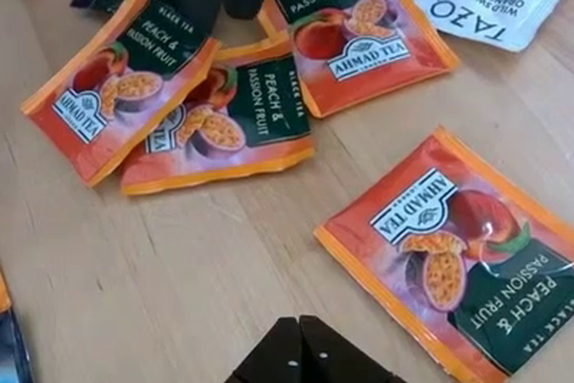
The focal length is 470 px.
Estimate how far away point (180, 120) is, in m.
0.188
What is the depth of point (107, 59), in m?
0.199
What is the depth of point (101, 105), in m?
0.190
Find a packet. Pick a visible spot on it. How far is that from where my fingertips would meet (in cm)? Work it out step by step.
Where the fingertips would meet: pixel (300, 337), depth ≈ 11.0 cm
Packet: pixel (472, 264), depth ≈ 15.2 cm
Forward = object depth − fingertip depth = 15.2 − 11.0 = 4.2 cm
Right of the fingertips ≈ 6.0 cm
Down from the fingertips ≈ -1.6 cm
Total distance = √(forward² + right² + down²) = √(4.2² + 6.0² + (-1.6)²) = 7.5 cm
